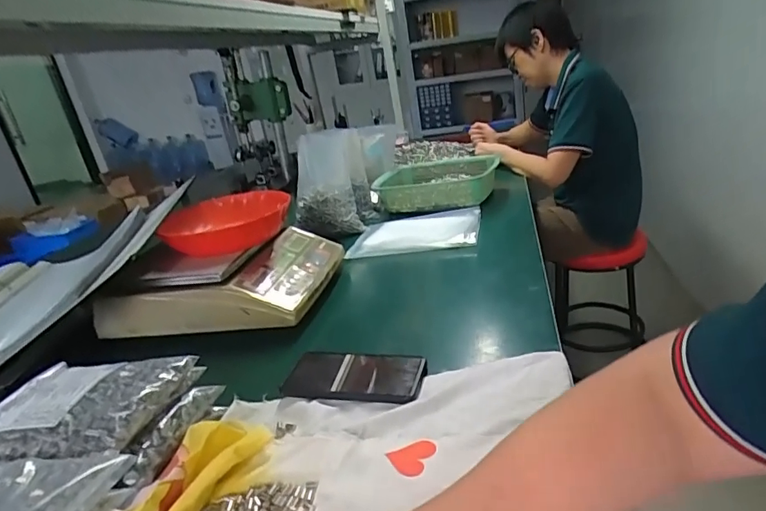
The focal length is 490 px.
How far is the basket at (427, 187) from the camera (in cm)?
125.9
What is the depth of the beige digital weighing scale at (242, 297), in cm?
82.5
